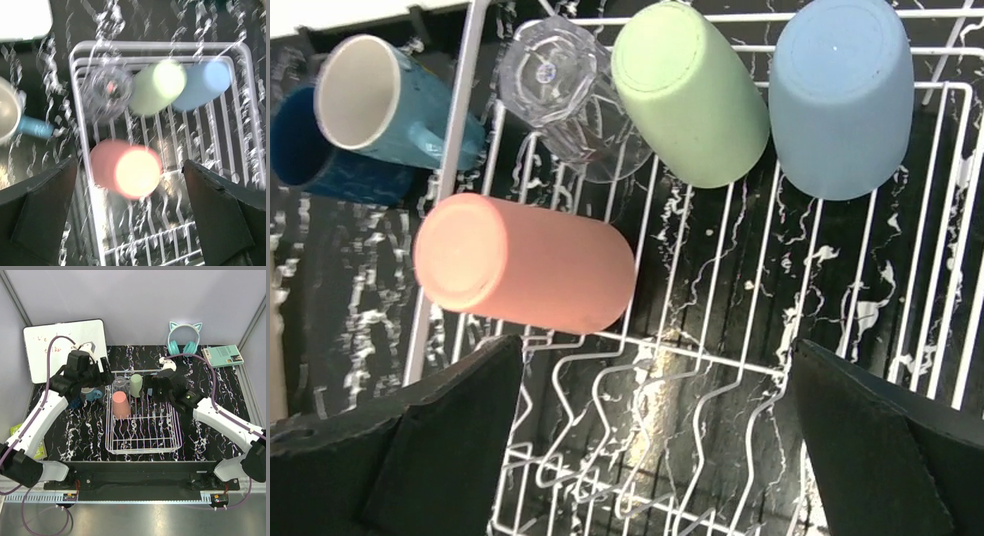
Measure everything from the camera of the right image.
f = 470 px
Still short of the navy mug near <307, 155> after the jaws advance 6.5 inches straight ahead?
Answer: Yes.
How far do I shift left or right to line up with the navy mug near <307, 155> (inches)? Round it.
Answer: Left 12 inches.
